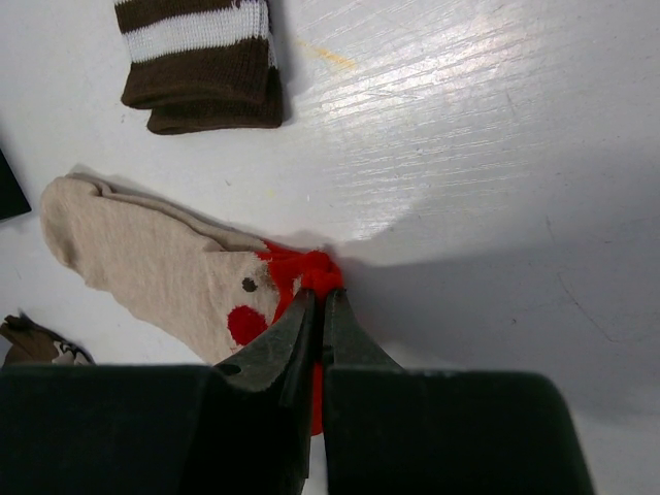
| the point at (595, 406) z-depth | 0.113 m |
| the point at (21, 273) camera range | 0.403 m |
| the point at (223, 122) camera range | 0.141 m |
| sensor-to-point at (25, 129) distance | 0.261 m |
